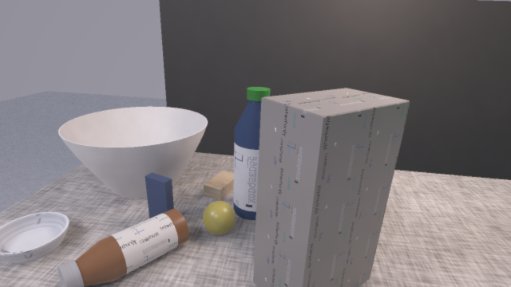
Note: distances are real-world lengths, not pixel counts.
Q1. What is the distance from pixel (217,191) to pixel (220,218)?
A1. about 9.7 cm

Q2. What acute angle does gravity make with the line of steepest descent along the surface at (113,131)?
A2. about 27 deg

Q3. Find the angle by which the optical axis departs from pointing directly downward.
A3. about 69 deg

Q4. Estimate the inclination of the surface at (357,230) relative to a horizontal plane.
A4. about 90 deg

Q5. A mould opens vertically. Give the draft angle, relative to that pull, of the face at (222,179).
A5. about 90 deg

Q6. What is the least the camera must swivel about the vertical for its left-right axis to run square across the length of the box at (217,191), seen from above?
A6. about 24 deg

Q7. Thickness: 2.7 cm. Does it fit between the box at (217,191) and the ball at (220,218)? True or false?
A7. true

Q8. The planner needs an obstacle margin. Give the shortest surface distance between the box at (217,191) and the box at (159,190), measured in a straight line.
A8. about 8.0 cm

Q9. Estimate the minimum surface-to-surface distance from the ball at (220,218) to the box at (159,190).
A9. about 4.2 cm

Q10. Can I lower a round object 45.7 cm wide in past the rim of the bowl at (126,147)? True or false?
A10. false

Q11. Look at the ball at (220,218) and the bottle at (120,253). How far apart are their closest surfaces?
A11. about 2.6 cm

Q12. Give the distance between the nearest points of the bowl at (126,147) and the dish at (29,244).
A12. about 6.7 cm

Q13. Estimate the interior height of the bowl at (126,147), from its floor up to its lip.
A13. about 10.1 cm

